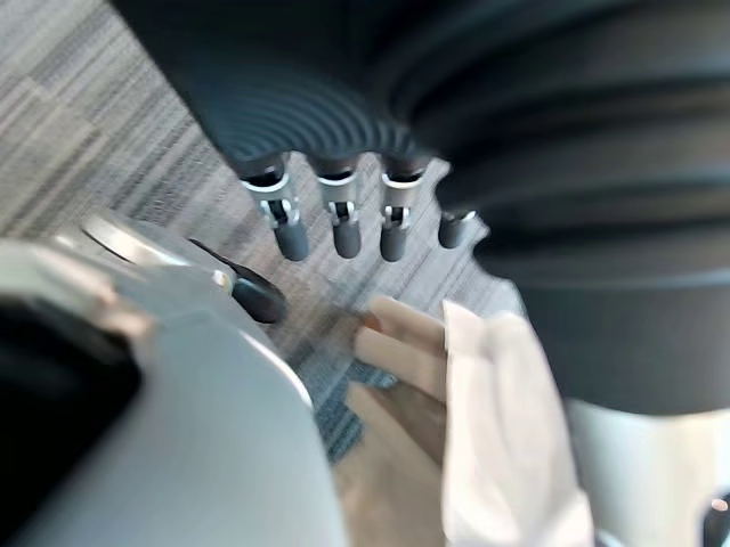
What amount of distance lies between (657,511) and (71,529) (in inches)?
5.23

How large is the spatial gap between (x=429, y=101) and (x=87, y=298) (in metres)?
0.143

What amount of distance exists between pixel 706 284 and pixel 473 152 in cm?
4.2

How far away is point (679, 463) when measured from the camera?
7.9 centimetres

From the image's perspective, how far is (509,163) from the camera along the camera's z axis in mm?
56

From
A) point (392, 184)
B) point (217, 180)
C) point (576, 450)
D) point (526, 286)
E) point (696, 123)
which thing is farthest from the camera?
point (217, 180)

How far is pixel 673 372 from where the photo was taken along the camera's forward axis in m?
0.064

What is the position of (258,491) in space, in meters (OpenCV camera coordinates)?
(-0.032, 0.057, 0.096)

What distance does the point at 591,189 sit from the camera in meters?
0.052

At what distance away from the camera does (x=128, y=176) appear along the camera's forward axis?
497 mm

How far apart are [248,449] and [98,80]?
0.619m

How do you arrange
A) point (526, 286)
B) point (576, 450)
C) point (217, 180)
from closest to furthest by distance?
point (526, 286) < point (576, 450) < point (217, 180)

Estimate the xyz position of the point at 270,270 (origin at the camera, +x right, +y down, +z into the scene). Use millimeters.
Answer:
(-166, -22, 553)

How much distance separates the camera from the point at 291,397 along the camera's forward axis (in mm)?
148

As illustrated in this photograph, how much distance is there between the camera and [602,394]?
7.4 centimetres

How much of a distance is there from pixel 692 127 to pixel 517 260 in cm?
3.0

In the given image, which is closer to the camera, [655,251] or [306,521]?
[655,251]

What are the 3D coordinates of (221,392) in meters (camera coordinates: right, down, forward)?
(-0.054, 0.038, 0.122)

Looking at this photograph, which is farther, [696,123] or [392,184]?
[392,184]

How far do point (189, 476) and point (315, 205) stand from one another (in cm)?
51.3

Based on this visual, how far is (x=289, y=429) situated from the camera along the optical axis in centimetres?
12.7

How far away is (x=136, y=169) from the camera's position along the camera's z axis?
0.498 meters

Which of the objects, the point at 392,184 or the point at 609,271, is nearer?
the point at 609,271
